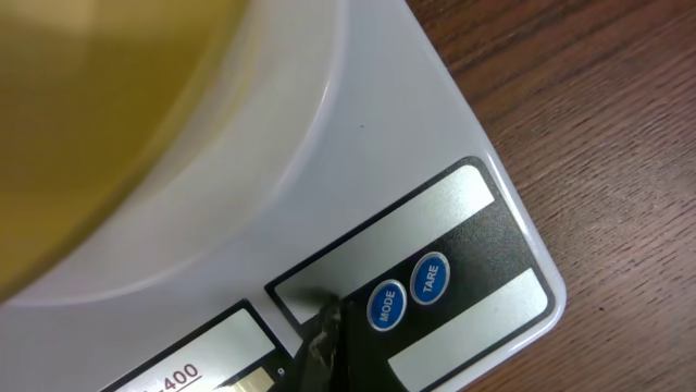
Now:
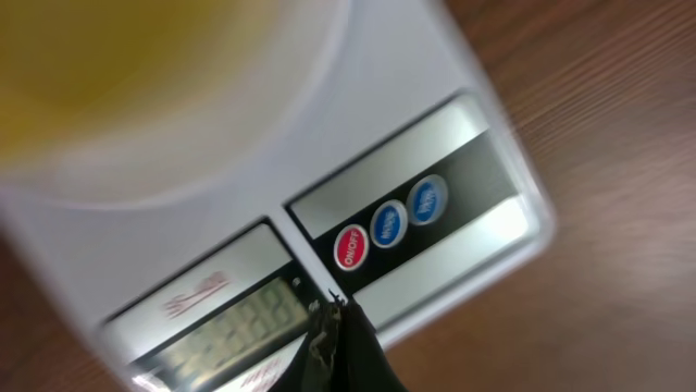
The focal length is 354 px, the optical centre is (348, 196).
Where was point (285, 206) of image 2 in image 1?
[268, 288]
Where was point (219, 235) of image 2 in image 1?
[191, 323]
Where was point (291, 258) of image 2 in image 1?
[275, 346]
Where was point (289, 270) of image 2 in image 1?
[273, 359]
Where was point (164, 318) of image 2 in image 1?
out of view
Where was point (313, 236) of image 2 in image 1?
[300, 321]
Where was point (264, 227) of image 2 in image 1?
[244, 312]
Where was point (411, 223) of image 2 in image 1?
[412, 304]
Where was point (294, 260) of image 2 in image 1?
[278, 348]
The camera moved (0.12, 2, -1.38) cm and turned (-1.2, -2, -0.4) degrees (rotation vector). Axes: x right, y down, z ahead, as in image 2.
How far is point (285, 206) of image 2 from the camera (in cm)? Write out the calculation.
Same point in image 1: (268, 288)
Lens distortion: small
With the camera's turn undone = (268, 288) rotated by (1.2, 2, 0.4) degrees = (281, 279)
Disparity in y = 279 - 206 = 73 px
Pixels from centre = 279 - 196 = 83 px
Depth = (focal length · move down - pixels from centre · move ahead) / disparity = (354 · 2 - 83 · (-1.38)) / 73 = (708 - (-114.54)) / 73 = 822.54 / 73 = 11.3 cm
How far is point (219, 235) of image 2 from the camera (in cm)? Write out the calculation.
Same point in image 1: (191, 323)
Lens distortion: small
With the camera's turn undone = (191, 323) rotated by (1.2, 2, 0.4) degrees = (206, 312)
Disparity in y = 312 - 235 = 77 px
Pixels from centre = 312 - 196 = 116 px
Depth = (focal length · move down - pixels from centre · move ahead) / disparity = (354 · 2 - 116 · (-1.38)) / 77 = (708 - (-160.08)) / 77 = 868.08 / 77 = 11.3 cm
